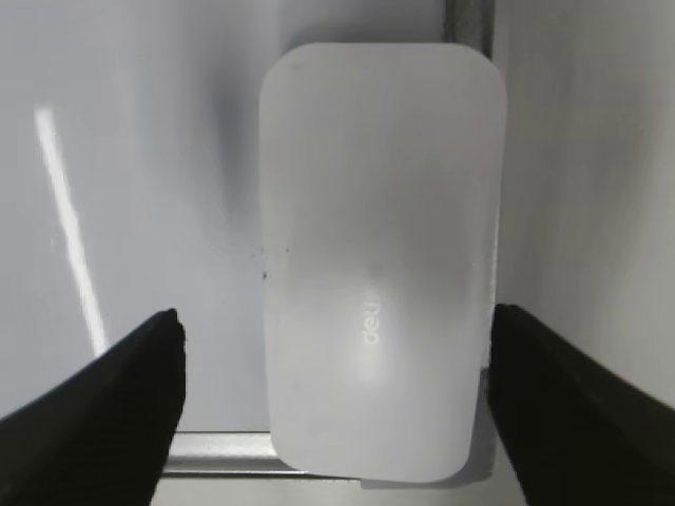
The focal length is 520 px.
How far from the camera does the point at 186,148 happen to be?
176mm

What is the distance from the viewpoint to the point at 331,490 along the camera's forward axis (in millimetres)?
224

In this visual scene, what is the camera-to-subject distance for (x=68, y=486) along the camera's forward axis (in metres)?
0.070

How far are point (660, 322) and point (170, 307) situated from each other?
0.180 metres

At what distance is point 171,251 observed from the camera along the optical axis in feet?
0.618

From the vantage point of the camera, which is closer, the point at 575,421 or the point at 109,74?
the point at 575,421

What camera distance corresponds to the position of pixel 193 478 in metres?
0.225

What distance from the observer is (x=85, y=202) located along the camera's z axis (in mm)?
185

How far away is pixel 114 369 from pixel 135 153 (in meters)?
0.107

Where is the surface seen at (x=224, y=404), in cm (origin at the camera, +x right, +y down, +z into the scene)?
(-4.6, 6.8, 20.7)

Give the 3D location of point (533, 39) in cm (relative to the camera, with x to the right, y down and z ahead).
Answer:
(6.0, -6.0, 16.1)

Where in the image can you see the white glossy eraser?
[382, 265]

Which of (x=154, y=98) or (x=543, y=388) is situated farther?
(x=154, y=98)

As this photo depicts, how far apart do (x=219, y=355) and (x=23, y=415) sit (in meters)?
0.125

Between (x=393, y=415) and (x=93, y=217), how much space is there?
0.409 ft

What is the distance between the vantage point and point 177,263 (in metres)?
0.190

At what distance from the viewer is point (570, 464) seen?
8.5 centimetres
